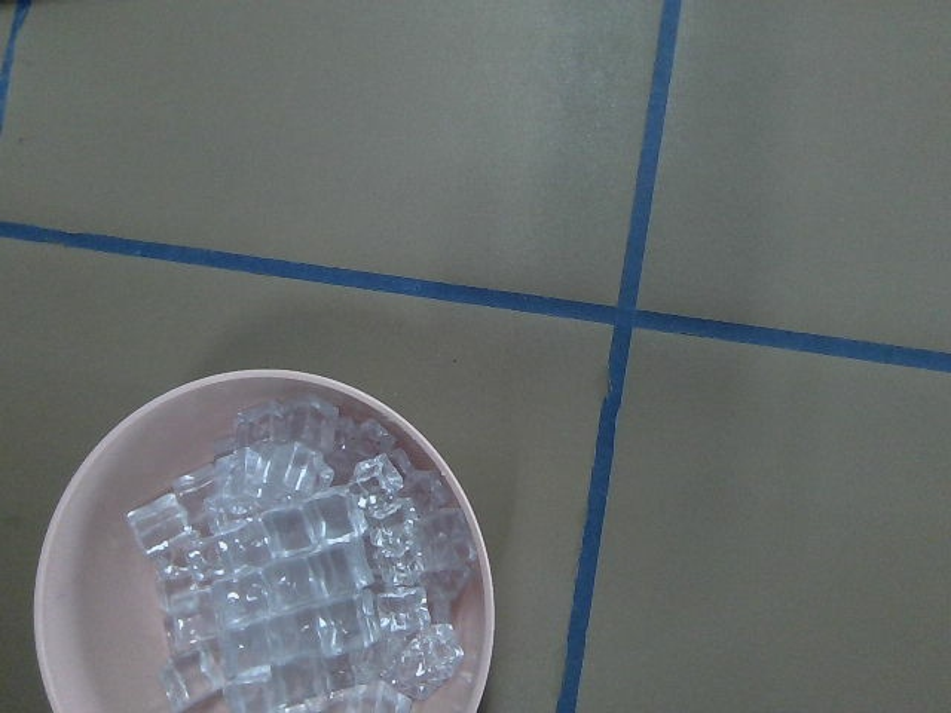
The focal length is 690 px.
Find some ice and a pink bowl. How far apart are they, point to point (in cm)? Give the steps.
Ice: at (431, 657), depth ~ 32.4 cm
Pink bowl: at (97, 623), depth ~ 32.5 cm
Offset across the image ~ 16.0 cm
Depth offset = 32.5 - 32.4 = 0.1 cm
Distance = sqrt(offset across the image**2 + depth offset**2) = sqrt(16.0**2 + 0.1**2) = 16.0 cm
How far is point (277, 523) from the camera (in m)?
0.328
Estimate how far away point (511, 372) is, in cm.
38.4
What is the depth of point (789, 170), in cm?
37.7
